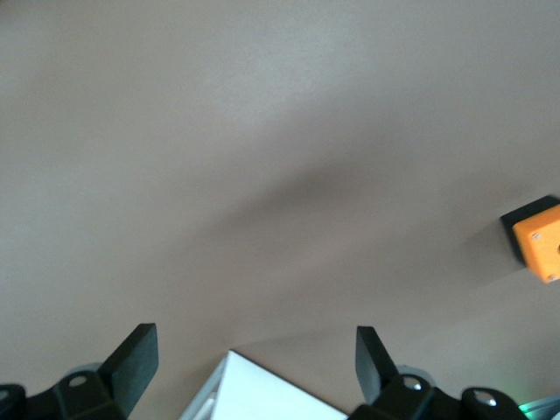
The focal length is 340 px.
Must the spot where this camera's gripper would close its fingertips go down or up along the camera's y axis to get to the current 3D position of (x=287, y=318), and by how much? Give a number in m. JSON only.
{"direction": "down", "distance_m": 0.110}

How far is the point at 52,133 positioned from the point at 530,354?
2.594ft

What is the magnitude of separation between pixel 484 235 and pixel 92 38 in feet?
1.909

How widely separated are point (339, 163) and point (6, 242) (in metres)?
0.513

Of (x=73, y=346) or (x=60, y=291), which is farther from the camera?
(x=73, y=346)

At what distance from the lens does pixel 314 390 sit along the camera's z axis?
0.581 metres

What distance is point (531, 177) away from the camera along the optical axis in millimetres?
449

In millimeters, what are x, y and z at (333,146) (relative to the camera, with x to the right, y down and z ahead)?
(68, -85, 446)

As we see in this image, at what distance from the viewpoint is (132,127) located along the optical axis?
1.471ft

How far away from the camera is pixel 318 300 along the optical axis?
0.522 meters

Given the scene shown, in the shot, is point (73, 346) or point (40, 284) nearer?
point (40, 284)

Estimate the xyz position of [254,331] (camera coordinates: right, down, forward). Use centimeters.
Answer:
(-4.5, 19.3, 54.6)

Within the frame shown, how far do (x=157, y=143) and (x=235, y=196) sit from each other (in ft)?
0.415

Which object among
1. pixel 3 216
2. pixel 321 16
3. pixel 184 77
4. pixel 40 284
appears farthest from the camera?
pixel 40 284

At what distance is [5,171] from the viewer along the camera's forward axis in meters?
0.474

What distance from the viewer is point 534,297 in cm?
50.6

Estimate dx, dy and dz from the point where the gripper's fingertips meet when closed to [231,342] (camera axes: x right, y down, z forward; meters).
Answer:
(-0.073, 0.156, 0.391)

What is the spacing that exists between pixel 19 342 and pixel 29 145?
346 millimetres

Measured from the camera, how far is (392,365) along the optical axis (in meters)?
0.116

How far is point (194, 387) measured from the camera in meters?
0.589

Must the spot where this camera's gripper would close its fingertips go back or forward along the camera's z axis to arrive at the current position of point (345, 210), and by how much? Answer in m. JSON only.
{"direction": "forward", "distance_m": 0.310}

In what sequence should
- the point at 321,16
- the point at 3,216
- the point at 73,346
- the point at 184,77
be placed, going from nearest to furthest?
the point at 321,16 < the point at 184,77 < the point at 3,216 < the point at 73,346

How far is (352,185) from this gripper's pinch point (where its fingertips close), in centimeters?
33.1

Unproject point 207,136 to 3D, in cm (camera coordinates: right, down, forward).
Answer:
(-9.9, -9.9, 44.9)

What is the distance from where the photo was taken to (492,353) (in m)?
0.541

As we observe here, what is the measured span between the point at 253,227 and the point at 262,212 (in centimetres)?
2.8
